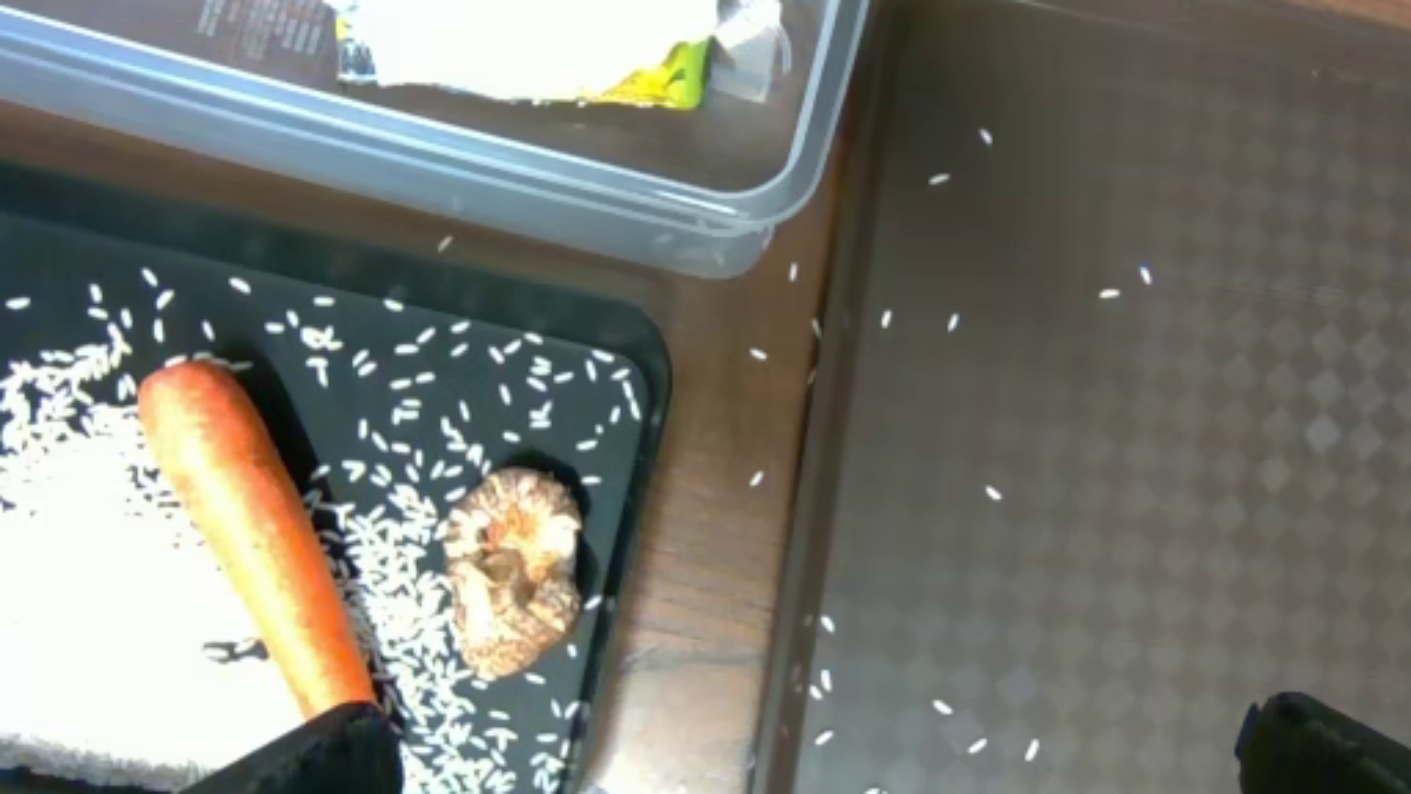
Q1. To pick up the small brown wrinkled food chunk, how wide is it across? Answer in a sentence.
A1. Width-wise, the small brown wrinkled food chunk comes in at 36 millimeters.

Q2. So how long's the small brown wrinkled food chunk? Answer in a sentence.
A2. In the real world, the longest dimension of the small brown wrinkled food chunk is about 62 millimeters.

